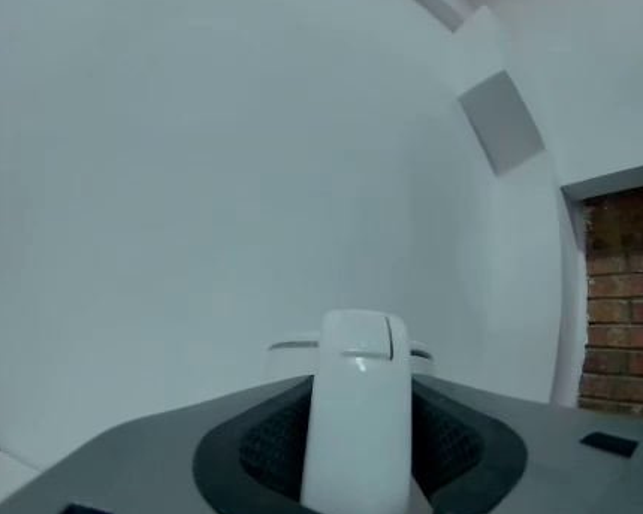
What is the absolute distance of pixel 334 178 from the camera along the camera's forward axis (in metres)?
0.29

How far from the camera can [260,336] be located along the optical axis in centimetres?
23.1

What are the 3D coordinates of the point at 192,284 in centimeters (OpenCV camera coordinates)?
(-12.9, 2.6, 21.3)

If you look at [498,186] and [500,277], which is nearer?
[500,277]

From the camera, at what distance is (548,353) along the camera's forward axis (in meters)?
0.26

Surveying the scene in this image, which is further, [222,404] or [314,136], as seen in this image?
[314,136]

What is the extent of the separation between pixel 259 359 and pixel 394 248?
0.22m

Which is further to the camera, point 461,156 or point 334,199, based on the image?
point 461,156

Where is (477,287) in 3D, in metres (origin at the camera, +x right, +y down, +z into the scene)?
(0.306, 0.059, 0.378)

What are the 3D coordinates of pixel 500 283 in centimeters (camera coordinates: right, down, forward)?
(37.3, 5.3, 38.5)

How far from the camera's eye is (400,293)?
1.000ft

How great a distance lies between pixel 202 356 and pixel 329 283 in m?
0.16

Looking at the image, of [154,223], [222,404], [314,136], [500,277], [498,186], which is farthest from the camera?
[498,186]

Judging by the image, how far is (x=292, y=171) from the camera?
267 millimetres

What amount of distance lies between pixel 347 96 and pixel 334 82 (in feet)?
0.10

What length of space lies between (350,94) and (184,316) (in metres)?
0.38

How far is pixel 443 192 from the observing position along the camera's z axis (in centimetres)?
36.8

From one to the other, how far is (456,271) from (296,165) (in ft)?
1.04

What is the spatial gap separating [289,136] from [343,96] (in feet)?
0.41

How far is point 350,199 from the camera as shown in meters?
0.29

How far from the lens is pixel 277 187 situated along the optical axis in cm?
25.8

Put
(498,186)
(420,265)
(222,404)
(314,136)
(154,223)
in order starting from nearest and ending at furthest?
(222,404) → (154,223) → (314,136) → (420,265) → (498,186)

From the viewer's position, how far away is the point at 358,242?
288 mm
